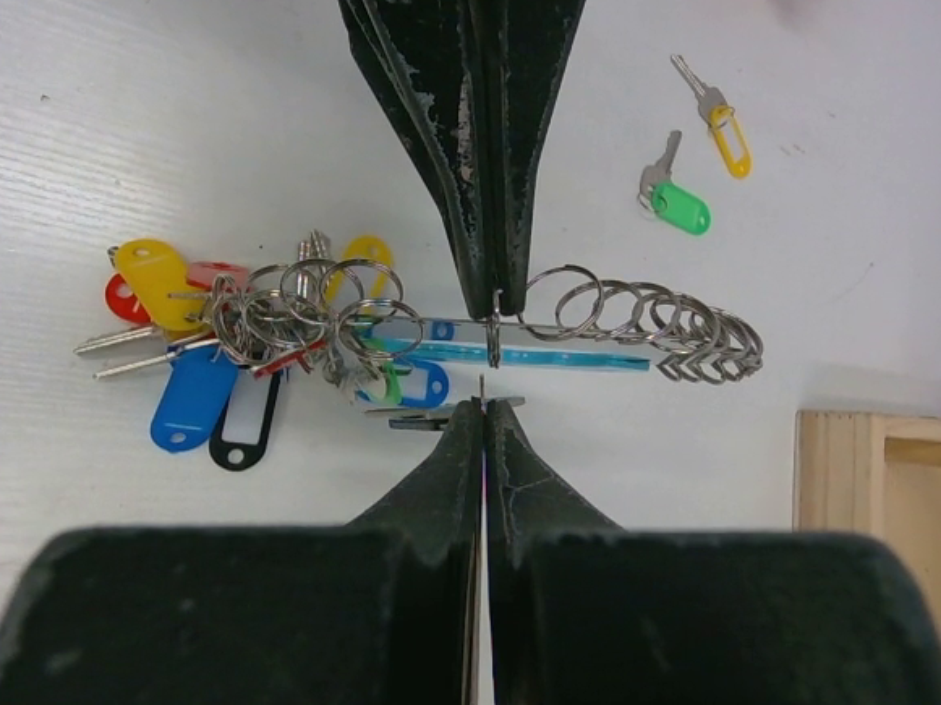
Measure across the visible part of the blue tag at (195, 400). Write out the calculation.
Physical size: about 2.1 cm
Edge pixels: (165, 389), (220, 409)
Size in the image = sqrt((220 - 165)^2 + (409 - 389)^2) = 59 px
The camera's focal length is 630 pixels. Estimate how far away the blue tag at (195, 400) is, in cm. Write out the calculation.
Depth = focal length * physical size / size in the image = 630 * 2.1 / 59 = 22.4 cm
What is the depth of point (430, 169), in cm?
14.4
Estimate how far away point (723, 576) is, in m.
0.03
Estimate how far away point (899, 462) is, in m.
0.46
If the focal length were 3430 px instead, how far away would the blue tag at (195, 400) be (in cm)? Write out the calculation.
Depth = focal length * physical size / size in the image = 3430 * 2.1 / 59 = 122.1 cm
